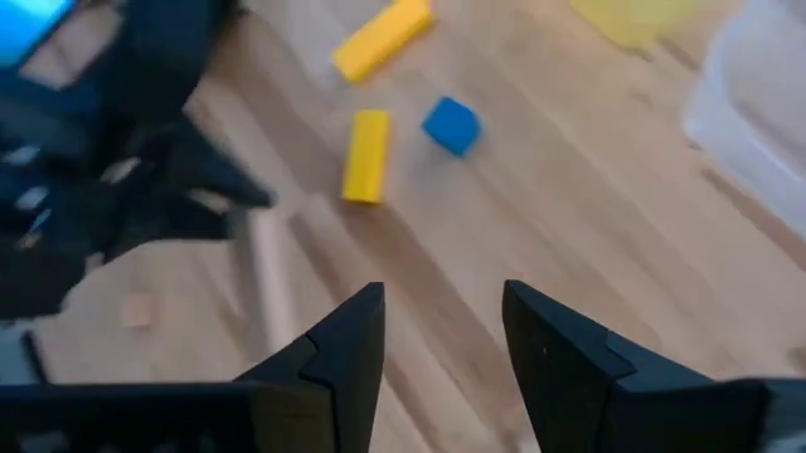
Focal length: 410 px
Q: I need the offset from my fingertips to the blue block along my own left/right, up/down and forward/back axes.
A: 1.8 cm right, 2.0 cm up, 21.0 cm forward
